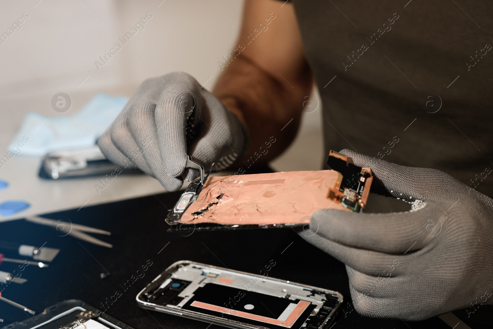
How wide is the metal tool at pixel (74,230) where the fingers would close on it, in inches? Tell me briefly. Just about 0.4 inches.
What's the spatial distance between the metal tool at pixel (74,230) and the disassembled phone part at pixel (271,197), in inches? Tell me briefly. Roughly 7.0 inches in a straight line.
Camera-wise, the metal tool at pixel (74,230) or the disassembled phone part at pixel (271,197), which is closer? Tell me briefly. That's the disassembled phone part.
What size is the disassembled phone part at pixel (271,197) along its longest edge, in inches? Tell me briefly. Approximately 4.8 inches.
